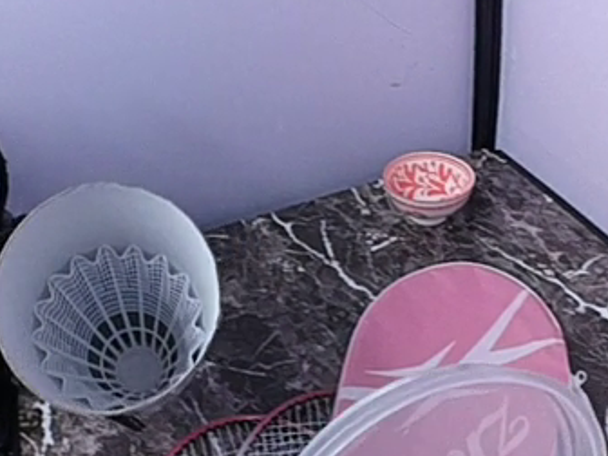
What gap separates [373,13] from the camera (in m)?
0.798

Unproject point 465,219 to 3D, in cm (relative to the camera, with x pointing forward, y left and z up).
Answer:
(78.0, -20.8, 1.0)

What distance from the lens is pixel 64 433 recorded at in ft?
1.812

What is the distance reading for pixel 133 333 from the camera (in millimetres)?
202

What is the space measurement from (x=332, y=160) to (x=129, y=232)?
722 mm

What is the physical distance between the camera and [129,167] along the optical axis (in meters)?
0.775

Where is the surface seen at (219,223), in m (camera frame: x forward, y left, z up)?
(0.878, 0.120, 0.006)

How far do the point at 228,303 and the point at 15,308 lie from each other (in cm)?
52.9

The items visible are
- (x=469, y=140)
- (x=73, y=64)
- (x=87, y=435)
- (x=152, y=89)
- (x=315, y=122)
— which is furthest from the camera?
(x=469, y=140)

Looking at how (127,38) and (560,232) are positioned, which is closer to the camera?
(127,38)

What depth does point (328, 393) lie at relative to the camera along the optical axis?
1.863ft

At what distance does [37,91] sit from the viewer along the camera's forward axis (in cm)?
67.5

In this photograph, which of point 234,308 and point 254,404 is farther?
point 234,308

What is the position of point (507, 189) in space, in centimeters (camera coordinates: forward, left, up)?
(82.7, -28.1, 5.4)

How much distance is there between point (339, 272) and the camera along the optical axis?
0.719 meters

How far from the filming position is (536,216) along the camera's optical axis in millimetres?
775

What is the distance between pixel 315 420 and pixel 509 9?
0.625 m

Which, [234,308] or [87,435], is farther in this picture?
[234,308]

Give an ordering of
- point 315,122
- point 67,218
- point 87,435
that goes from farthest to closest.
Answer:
point 315,122
point 87,435
point 67,218

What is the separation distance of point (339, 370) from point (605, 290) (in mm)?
321

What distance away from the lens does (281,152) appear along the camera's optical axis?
856 mm

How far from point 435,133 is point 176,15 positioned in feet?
1.459

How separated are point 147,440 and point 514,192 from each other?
57.1 cm
